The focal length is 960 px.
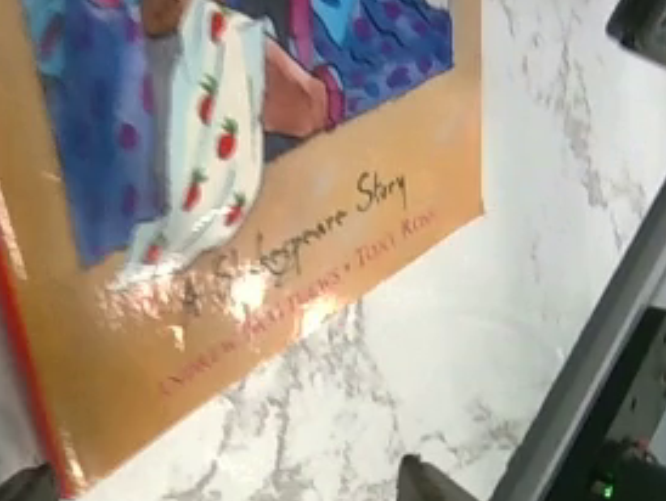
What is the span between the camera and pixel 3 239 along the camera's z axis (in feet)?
0.432

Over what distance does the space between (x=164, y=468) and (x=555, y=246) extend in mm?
194

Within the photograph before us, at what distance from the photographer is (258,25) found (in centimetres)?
16.6

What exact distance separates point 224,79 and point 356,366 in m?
0.095

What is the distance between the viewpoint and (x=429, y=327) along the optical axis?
0.865 ft

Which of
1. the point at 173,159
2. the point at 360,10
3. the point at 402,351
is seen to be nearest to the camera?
the point at 173,159

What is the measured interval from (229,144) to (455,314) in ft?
0.421

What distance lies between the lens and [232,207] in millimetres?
170

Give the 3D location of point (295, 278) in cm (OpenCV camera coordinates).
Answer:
(-0.8, 0.6, 19.0)

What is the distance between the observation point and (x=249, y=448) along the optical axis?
7.95 inches

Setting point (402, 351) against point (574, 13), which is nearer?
point (402, 351)

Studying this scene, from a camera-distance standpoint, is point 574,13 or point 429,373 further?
point 574,13

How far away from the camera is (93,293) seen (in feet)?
0.481

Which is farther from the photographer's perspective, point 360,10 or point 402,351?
point 402,351

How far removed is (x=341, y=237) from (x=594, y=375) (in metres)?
0.232

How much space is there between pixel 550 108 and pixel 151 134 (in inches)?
7.09

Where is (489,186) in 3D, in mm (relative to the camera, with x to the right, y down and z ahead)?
(43, -17, 278)

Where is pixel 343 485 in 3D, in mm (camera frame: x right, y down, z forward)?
(3, 60, 242)

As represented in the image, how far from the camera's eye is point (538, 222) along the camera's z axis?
0.316 metres

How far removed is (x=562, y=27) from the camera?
11.72 inches

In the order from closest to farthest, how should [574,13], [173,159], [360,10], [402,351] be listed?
1. [173,159]
2. [360,10]
3. [402,351]
4. [574,13]

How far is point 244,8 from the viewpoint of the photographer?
0.533ft
